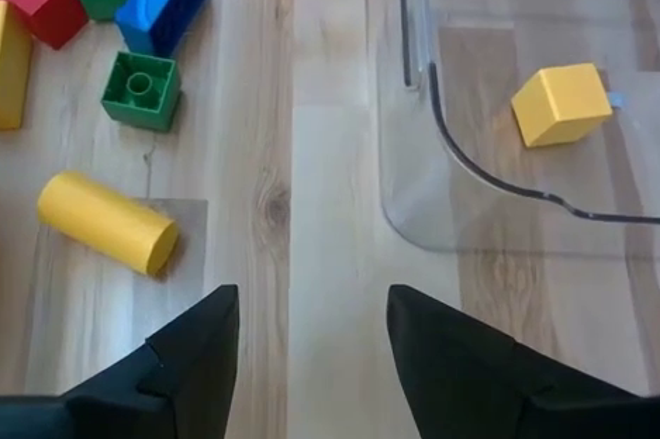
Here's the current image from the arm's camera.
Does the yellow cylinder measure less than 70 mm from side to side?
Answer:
Yep
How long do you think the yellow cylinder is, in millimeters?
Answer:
Somewhere around 69 mm.
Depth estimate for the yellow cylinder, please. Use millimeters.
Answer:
Roughly 214 mm.
